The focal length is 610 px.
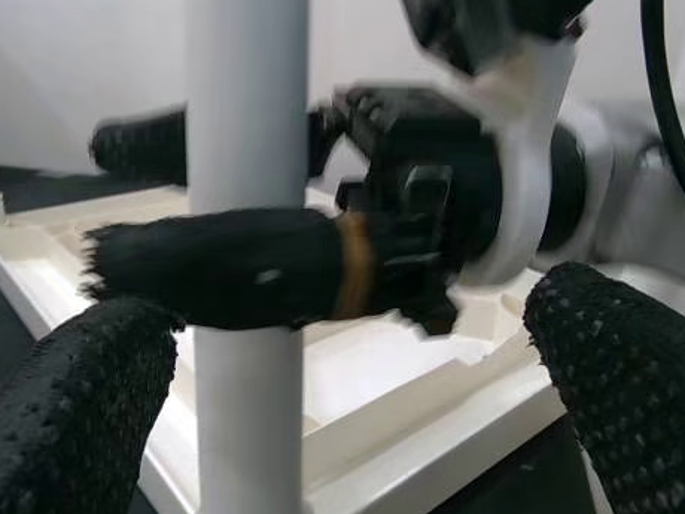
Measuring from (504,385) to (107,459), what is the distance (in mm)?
288

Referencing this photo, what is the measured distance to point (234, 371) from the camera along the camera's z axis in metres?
0.172

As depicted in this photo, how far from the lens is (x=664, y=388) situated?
70 millimetres

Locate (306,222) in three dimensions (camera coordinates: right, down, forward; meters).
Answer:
(-0.008, -0.008, 0.136)

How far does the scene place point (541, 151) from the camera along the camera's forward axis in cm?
16.6

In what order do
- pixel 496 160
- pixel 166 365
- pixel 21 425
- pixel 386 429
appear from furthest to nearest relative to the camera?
pixel 386 429, pixel 496 160, pixel 166 365, pixel 21 425

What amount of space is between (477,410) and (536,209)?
6.75 inches

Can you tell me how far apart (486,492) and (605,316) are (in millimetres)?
241

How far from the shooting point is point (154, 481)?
0.852 ft

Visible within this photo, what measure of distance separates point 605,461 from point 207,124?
0.370 feet

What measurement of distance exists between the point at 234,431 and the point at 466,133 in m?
0.109

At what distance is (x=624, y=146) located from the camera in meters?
0.192

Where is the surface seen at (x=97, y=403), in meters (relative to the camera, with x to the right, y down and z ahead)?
(-0.029, 0.017, 0.070)

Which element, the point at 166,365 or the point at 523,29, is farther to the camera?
the point at 523,29

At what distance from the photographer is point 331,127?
198 millimetres

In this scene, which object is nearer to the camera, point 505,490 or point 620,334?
point 620,334

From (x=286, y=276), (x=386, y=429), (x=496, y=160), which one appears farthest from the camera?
(x=386, y=429)

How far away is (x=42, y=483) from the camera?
5.8 cm

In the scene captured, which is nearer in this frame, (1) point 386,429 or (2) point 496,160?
(2) point 496,160

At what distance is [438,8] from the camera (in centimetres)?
15.4

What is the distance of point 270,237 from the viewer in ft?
0.419

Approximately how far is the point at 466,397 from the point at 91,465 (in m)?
0.274

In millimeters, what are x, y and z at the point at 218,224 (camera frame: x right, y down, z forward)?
(-26, -7, 124)
